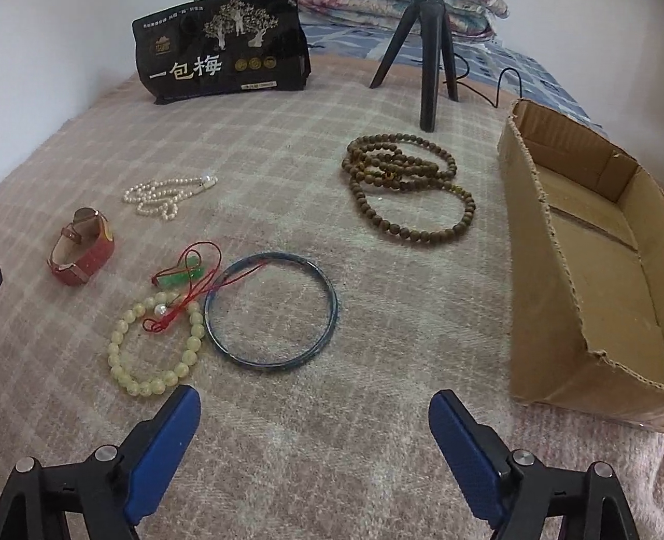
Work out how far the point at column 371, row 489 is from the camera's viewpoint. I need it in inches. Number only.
4.2
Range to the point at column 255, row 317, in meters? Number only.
0.158
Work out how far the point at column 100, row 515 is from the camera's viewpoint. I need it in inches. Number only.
1.5
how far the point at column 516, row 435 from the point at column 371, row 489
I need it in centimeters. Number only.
7.5
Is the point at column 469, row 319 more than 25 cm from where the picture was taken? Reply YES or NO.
NO
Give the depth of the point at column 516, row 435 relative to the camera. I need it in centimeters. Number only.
11.9
